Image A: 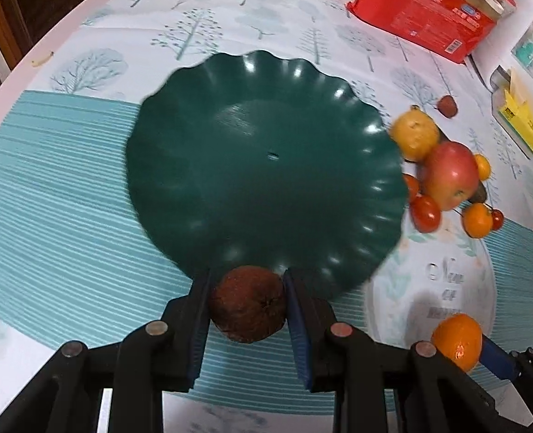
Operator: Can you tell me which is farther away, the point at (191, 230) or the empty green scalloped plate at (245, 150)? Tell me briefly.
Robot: Farther: the empty green scalloped plate at (245, 150)
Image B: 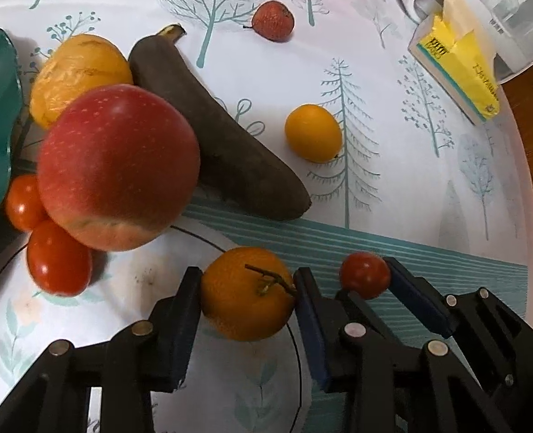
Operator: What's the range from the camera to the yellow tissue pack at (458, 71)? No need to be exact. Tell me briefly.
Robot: Roughly 10 in.
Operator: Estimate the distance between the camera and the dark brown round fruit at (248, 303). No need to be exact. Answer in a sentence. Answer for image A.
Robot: The camera is 4 in from the dark brown round fruit at (248, 303).
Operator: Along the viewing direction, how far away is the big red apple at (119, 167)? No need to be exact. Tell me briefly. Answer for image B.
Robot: 3 in, roughly.
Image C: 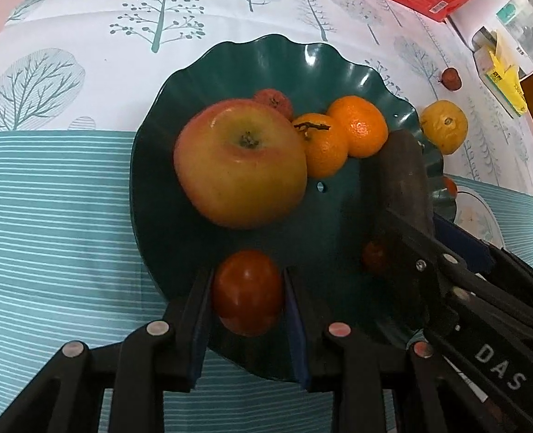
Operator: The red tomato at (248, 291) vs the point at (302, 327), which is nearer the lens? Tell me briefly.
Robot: Going with the point at (302, 327).
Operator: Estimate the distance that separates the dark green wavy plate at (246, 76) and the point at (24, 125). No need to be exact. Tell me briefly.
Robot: Around 7 in.
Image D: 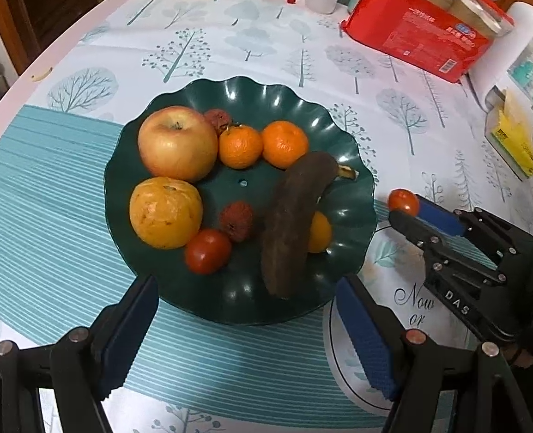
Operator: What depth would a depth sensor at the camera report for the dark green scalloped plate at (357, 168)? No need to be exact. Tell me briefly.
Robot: Approximately 11 in.
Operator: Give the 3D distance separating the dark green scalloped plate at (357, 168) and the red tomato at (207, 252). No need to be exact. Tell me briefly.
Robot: About 7 in.
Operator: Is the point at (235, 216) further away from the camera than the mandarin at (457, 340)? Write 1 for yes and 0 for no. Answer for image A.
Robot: 1
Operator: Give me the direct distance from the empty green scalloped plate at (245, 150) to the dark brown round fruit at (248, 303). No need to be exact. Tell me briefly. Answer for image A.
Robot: Somewhere around 6 in.
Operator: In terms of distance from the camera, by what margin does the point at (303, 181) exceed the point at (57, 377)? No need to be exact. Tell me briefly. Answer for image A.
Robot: Just about 7 in.
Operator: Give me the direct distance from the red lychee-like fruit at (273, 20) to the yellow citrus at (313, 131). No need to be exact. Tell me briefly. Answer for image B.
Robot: Close to 4 in.
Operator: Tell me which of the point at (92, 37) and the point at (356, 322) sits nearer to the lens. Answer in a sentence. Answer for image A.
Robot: Pretty sure it's the point at (356, 322).
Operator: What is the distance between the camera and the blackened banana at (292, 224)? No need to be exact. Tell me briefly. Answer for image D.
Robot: 7 in, roughly.
